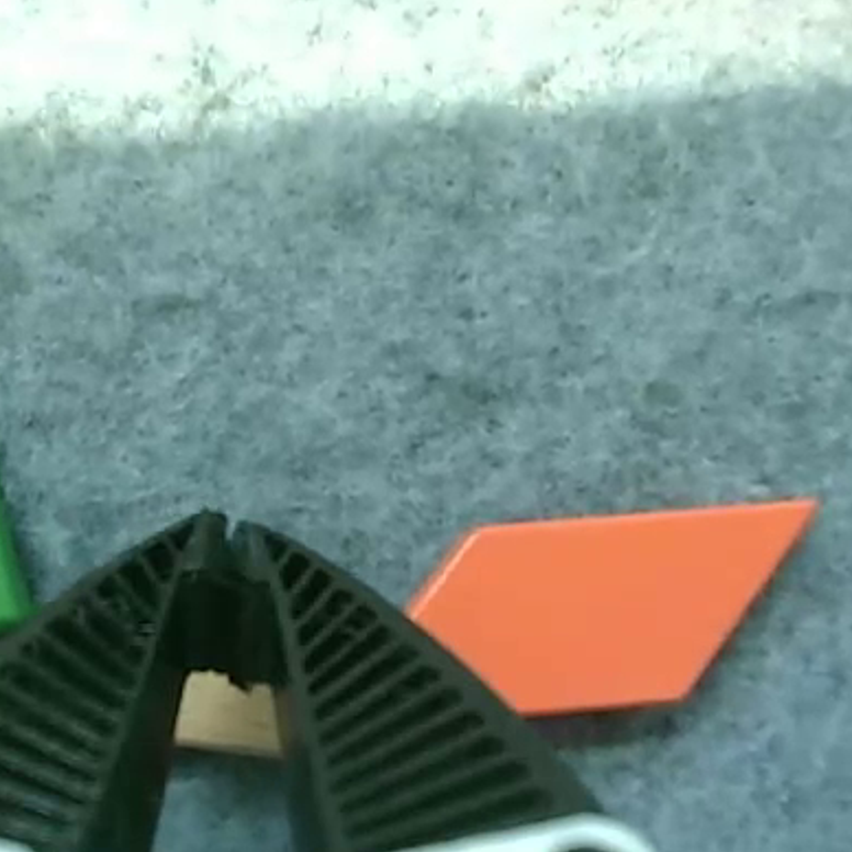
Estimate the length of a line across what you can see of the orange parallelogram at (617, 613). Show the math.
True span ≈ 2.5 cm
Opposite edges: (609, 516), (625, 708)
Apparent span = √((625 − 609)² + (708 − 516)²) = 193 px
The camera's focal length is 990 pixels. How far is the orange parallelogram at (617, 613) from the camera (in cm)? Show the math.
Depth = focal length × true span / apparent span = 990 × 2.5 / 193 = 12.8 cm
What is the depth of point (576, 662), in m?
0.133
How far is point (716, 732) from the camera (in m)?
0.138
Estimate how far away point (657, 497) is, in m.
0.147
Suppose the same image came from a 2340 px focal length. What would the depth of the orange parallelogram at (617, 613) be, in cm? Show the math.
Depth = focal length × true span / apparent span = 2340 × 2.5 / 193 = 30.3 cm
